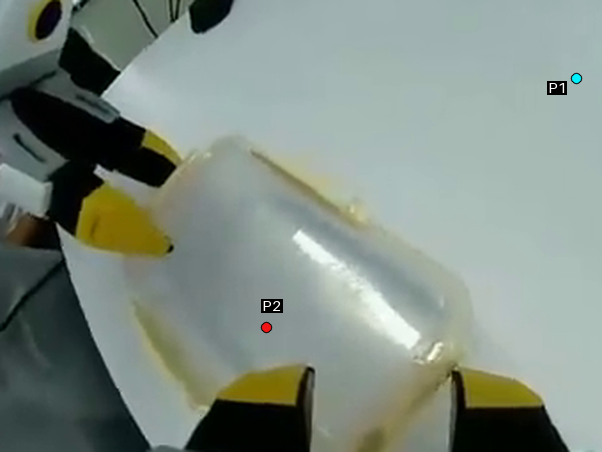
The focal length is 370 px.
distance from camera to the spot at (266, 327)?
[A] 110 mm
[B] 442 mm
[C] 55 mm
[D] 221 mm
[D]
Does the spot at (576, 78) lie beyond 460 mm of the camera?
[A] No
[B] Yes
[A]
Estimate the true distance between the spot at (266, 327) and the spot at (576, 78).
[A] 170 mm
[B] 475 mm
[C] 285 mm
[C]
